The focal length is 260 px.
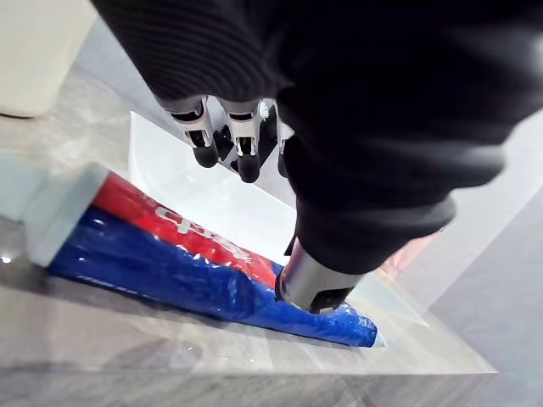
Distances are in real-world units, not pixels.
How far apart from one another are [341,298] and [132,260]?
2.74 inches

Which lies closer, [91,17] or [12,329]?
[12,329]

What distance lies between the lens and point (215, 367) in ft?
0.264

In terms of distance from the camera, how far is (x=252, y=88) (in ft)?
0.221

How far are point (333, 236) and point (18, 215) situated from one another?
0.091 meters

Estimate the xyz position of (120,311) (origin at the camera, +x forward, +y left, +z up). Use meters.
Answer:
(0.080, 0.049, -0.030)

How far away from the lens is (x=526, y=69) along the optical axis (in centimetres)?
3.7

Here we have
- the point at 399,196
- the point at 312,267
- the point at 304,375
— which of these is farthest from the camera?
the point at 304,375

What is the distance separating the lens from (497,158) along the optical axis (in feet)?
0.158

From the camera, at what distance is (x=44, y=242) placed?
7.3 cm

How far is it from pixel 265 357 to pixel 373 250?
74 mm

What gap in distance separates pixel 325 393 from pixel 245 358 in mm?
60

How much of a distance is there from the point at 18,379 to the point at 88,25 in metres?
0.168

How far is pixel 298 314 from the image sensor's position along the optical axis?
0.136 m

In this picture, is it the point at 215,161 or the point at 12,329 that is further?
the point at 215,161

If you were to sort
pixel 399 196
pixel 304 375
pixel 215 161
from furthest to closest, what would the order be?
pixel 215 161
pixel 304 375
pixel 399 196

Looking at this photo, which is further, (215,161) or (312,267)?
(215,161)

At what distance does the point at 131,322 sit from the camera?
78 mm

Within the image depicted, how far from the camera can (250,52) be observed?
0.179 feet

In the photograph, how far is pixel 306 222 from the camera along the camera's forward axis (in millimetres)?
63

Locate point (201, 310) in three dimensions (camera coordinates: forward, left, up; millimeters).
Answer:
(105, 31, -39)

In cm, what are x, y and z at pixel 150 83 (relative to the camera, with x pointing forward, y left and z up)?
(7.6, 3.8, 3.8)
